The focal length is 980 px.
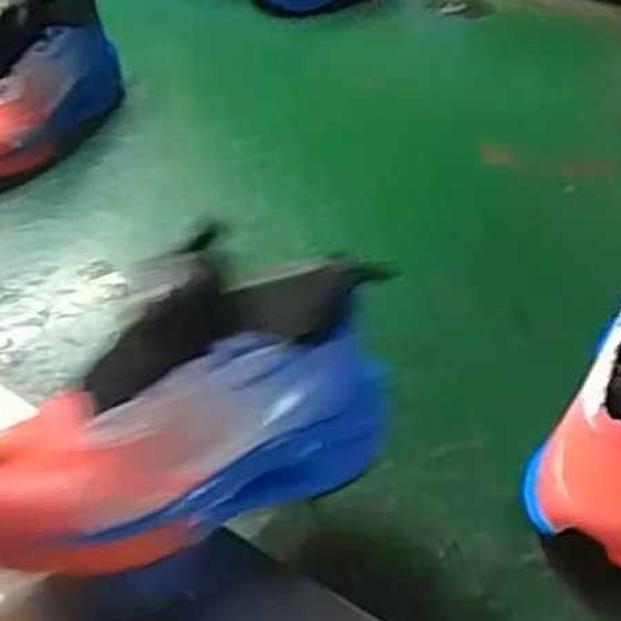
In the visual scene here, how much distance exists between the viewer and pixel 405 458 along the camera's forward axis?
1.936 feet

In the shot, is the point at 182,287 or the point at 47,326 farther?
the point at 47,326

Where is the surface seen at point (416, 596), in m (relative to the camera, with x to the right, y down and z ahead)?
(0.055, 0.150, 0.517)

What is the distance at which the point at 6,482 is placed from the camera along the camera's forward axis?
423mm

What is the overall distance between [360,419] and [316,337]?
4.8 cm

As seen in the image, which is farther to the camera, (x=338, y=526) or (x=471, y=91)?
(x=471, y=91)

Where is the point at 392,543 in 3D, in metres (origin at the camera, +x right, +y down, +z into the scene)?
(0.045, 0.128, 0.544)

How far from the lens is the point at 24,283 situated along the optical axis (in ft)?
2.24

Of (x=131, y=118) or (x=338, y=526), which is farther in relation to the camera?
(x=131, y=118)

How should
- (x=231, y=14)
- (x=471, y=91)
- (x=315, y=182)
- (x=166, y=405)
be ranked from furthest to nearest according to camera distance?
(x=231, y=14) > (x=471, y=91) > (x=315, y=182) > (x=166, y=405)

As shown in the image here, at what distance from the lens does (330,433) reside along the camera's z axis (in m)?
0.48

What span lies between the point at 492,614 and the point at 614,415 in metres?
0.13

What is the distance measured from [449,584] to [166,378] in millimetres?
199

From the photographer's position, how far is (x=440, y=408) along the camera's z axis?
62.4 cm

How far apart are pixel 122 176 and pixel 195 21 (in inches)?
13.17

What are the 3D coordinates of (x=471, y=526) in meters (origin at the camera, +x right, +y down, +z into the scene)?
(0.092, 0.123, 0.565)

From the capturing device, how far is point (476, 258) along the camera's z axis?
722mm

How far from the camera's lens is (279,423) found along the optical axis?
46.9 cm

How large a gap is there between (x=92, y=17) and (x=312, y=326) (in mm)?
443

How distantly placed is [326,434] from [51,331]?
0.25 m

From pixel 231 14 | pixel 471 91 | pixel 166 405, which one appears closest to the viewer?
pixel 166 405

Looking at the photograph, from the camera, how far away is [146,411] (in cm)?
44.1

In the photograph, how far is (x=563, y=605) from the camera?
533 mm
